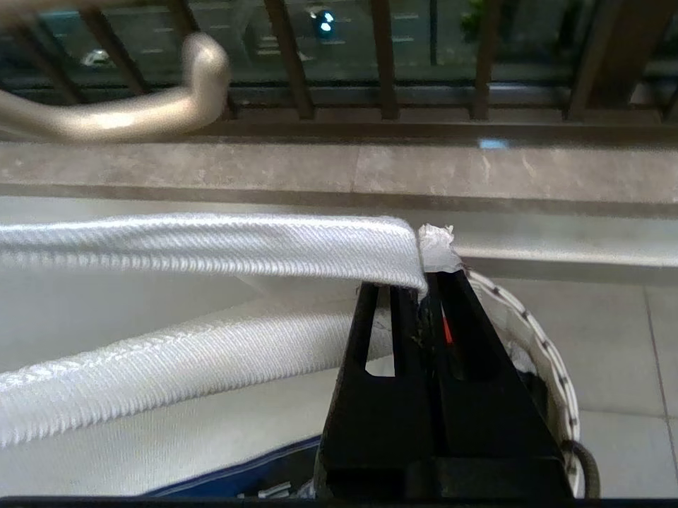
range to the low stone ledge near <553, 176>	63.8 centimeters
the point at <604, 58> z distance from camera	54.3 centimeters
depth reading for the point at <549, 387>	45.7 centimeters
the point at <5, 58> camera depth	73.9 centimeters
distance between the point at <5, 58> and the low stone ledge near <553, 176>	85.3 centimeters
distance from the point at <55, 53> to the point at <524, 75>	70.0 centimeters
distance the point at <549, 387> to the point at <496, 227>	34.6 centimeters
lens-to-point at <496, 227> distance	74.7 centimeters
